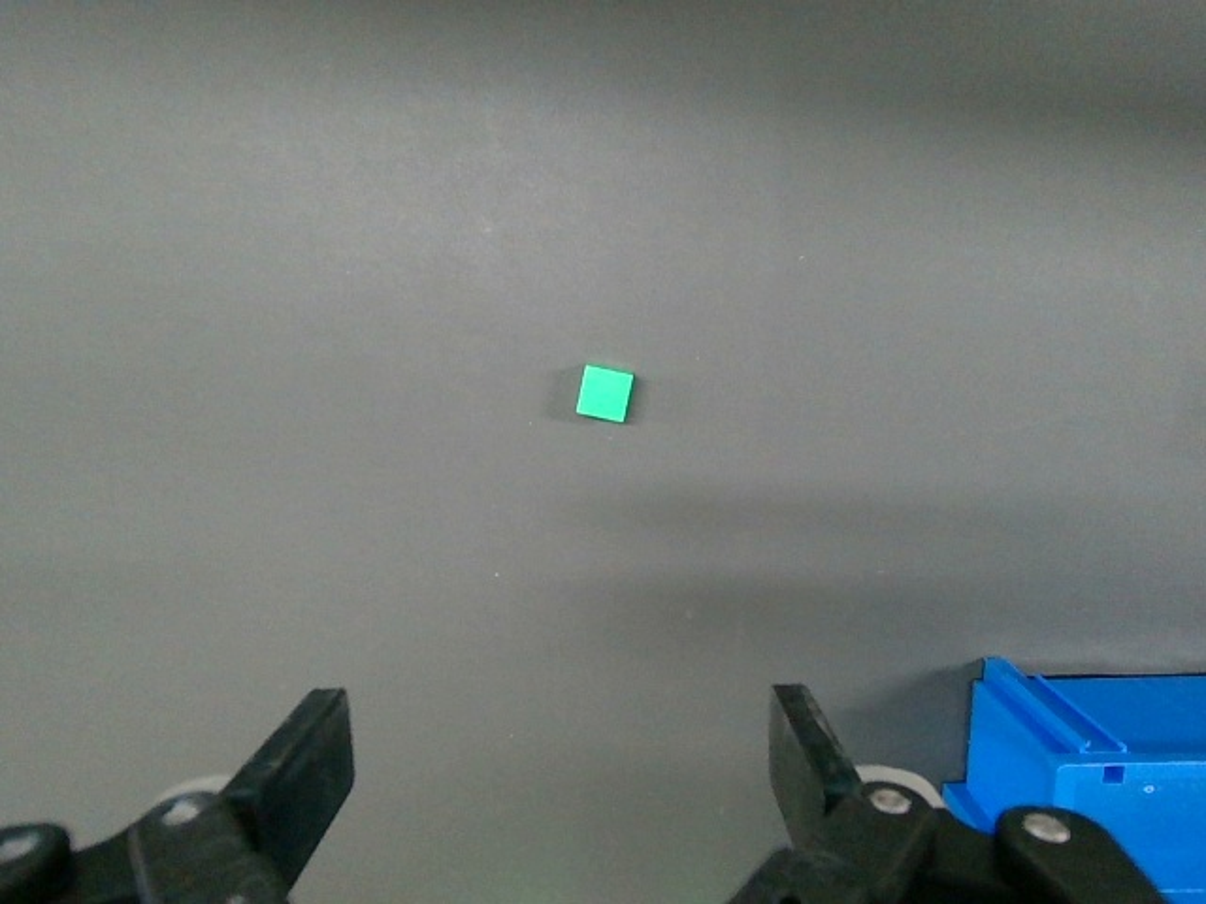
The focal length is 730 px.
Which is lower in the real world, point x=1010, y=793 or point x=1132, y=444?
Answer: point x=1132, y=444
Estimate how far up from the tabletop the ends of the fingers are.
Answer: 408 millimeters
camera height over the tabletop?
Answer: 558 millimeters
